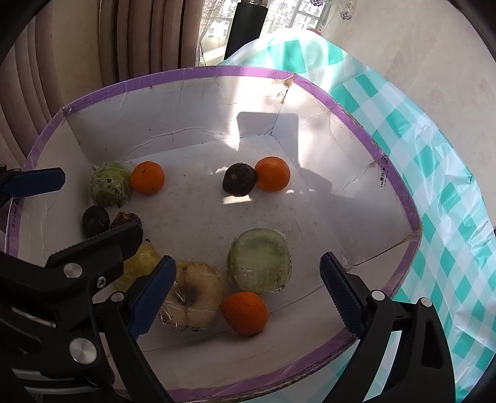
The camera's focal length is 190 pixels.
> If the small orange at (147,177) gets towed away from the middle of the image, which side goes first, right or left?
left
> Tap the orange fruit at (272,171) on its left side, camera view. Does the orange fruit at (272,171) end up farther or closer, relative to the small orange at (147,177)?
farther
